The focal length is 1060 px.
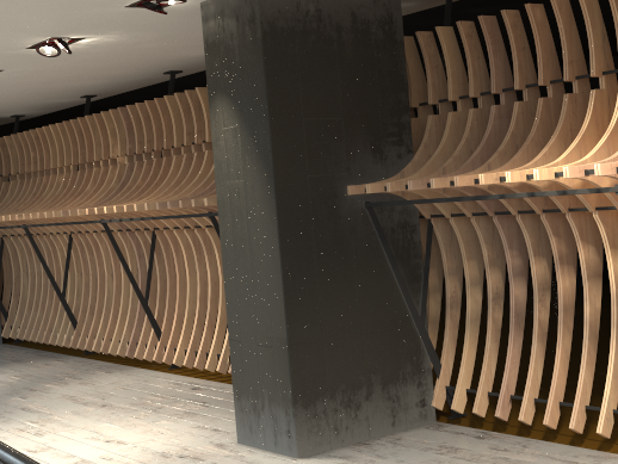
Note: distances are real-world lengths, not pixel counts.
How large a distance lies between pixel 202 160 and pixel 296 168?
3.14m

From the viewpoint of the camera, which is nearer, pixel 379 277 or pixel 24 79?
pixel 379 277

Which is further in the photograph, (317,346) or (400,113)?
(400,113)

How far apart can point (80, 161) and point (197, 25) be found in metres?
4.07

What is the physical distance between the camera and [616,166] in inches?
199

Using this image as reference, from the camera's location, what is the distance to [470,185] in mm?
5761

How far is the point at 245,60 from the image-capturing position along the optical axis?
6238mm

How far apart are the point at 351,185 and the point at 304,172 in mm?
361

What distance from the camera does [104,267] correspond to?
36.2 feet

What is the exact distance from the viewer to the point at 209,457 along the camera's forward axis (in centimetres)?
637

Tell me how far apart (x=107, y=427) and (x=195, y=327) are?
203cm

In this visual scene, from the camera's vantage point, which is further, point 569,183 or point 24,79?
point 24,79

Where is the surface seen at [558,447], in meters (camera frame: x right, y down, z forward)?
(1.39, 1.20, 5.99)

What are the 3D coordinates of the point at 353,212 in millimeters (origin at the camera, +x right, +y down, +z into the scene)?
(271, -118, 6473)

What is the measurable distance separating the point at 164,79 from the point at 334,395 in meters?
5.07

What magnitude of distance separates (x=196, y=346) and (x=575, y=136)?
14.6ft

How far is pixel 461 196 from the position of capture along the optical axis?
256 inches

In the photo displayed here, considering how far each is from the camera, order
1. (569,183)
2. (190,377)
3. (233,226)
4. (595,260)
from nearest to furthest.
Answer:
1. (569,183)
2. (595,260)
3. (233,226)
4. (190,377)

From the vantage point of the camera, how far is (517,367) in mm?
6485

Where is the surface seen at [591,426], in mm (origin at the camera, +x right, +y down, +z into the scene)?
(1694, 1167, 6482)

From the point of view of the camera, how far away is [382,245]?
6.60 metres

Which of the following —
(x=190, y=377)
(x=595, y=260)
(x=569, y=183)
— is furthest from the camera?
(x=190, y=377)

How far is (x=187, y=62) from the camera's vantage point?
9.37 m
